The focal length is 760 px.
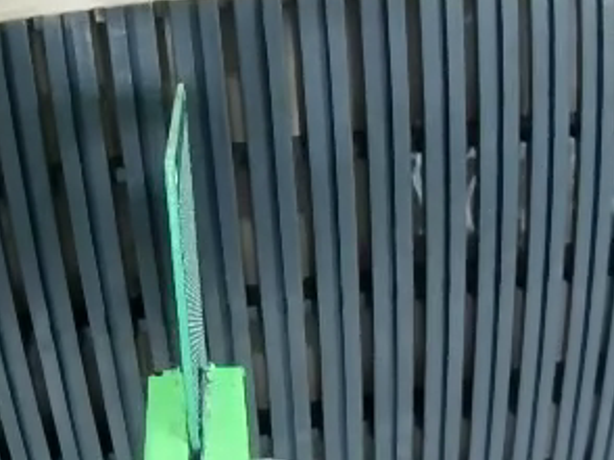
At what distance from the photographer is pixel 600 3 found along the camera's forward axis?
0.197 meters

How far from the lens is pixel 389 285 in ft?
0.700

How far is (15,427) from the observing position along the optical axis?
8.09 inches

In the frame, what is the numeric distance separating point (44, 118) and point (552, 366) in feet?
0.551

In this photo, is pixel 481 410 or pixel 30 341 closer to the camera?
pixel 30 341

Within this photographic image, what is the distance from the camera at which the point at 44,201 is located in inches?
7.37

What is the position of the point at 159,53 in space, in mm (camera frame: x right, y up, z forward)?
(-36, 44, 183)

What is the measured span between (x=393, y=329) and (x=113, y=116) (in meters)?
0.098

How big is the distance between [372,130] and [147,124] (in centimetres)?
5.8

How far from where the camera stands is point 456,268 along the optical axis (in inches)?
8.37

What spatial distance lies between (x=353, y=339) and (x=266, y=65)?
3.18 inches

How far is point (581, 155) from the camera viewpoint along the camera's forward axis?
0.685ft

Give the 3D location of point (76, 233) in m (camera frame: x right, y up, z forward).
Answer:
(-0.060, -0.001, 0.191)

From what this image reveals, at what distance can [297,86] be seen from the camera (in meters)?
0.193

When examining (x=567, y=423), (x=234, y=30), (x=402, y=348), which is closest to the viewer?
(x=234, y=30)

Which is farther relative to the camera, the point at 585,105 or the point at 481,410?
the point at 481,410

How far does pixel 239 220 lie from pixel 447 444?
0.100m

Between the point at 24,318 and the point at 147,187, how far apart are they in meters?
0.052

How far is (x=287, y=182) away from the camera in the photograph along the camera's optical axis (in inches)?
7.75

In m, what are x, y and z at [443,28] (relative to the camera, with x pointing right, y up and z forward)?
(0.036, 0.052, 0.192)

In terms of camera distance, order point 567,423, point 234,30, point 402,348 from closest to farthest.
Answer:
point 234,30
point 402,348
point 567,423

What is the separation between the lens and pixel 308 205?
0.204 meters
